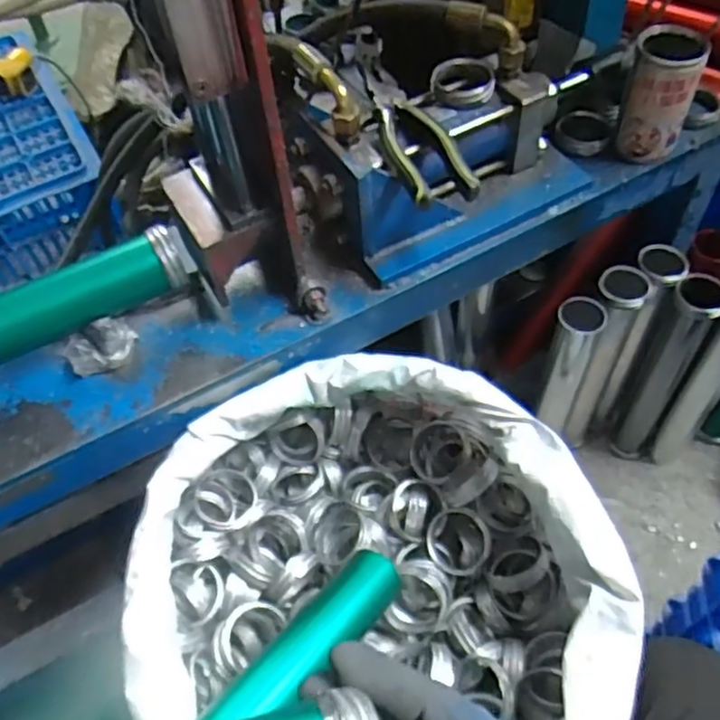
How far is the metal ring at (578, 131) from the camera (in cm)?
71.2
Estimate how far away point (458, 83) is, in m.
0.622
